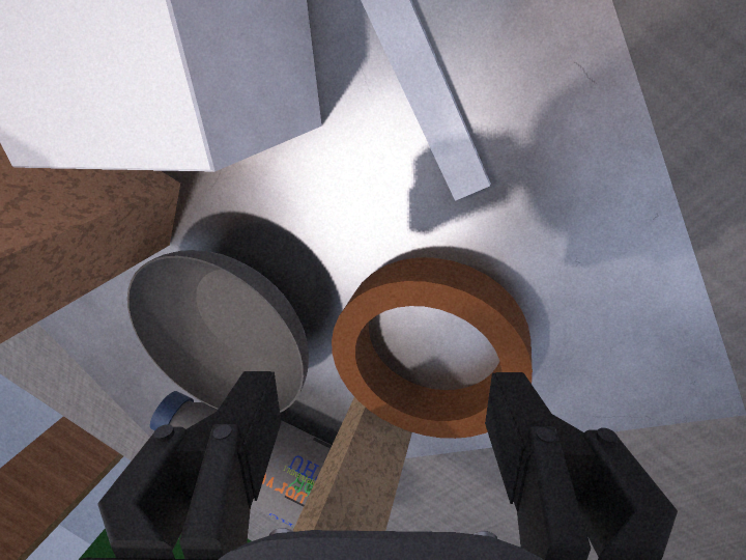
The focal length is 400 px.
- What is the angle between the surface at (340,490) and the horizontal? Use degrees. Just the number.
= 90
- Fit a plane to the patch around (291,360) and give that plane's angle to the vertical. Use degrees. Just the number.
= 54
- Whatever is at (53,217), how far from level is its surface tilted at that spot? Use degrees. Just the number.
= 90
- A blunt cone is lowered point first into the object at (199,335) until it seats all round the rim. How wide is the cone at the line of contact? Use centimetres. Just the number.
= 11
